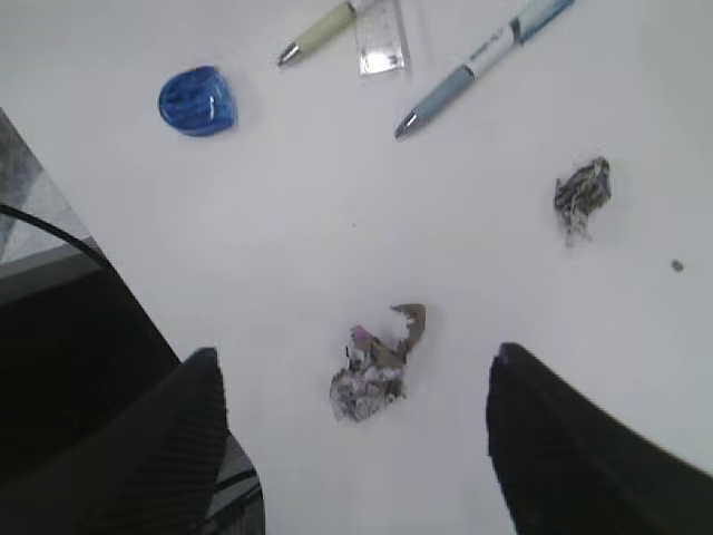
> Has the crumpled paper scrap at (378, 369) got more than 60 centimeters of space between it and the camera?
No.
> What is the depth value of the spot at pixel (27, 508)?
It's about 6.4 centimeters away.
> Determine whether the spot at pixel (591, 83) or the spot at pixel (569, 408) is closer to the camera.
That would be the spot at pixel (569, 408).
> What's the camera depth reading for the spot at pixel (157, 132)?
34.3 centimeters from the camera.
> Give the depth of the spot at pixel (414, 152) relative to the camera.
Roughly 32.3 centimeters.
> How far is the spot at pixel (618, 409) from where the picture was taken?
Depth: 30.1 centimeters.
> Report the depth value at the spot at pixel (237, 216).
Depth: 33.3 centimeters.
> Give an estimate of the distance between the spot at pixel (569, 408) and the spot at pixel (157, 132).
Somewhere around 31.5 centimeters.
